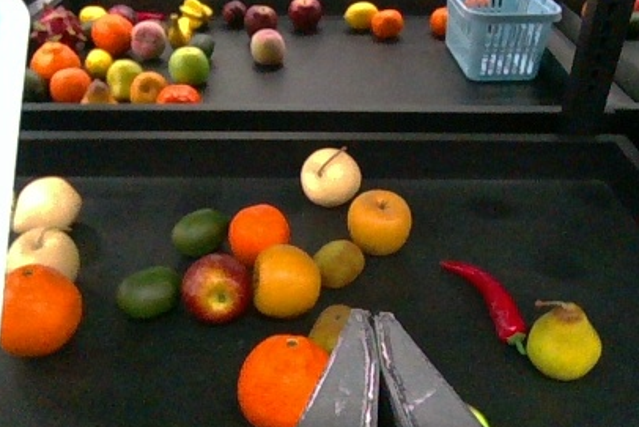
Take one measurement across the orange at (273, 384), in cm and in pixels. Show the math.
Actual size: about 9.4 cm
Endpoints: (253, 426), (298, 336)
Size in pixels = sqrt((298 - 253)^2 + (426 - 336)^2) = 101 px
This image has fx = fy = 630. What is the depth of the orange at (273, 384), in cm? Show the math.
Depth = focal length * actual size / size in pixels = 630 * 9.4 / 101 = 58.6 cm
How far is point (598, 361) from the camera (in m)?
0.696
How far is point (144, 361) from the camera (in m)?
0.695
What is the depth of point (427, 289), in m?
0.800
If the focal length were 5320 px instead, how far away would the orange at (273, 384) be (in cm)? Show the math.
Depth = focal length * actual size / size in pixels = 5320 * 9.4 / 101 = 495.1 cm
